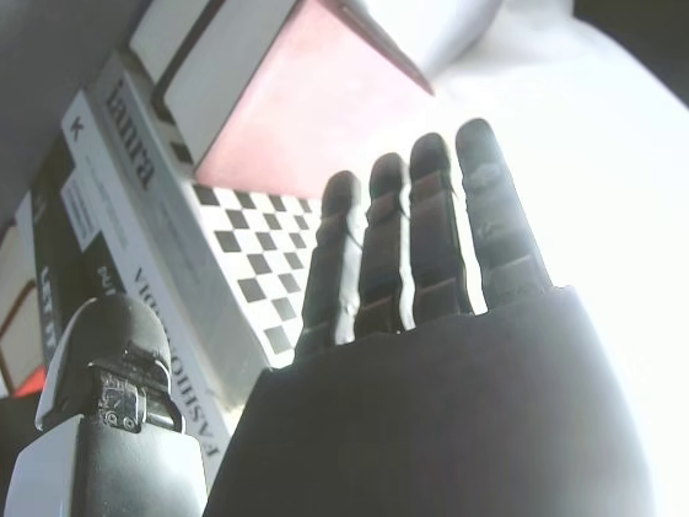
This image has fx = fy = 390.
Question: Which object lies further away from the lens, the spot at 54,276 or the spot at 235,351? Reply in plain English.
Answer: The spot at 54,276 is further away.

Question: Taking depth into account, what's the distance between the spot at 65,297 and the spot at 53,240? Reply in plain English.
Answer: Around 4.1 cm, point to point.

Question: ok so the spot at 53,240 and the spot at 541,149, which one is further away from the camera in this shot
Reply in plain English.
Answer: My answer is the spot at 541,149.

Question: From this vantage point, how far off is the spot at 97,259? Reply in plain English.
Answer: Roughly 19.9 cm.

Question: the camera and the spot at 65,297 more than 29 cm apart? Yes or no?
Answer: no

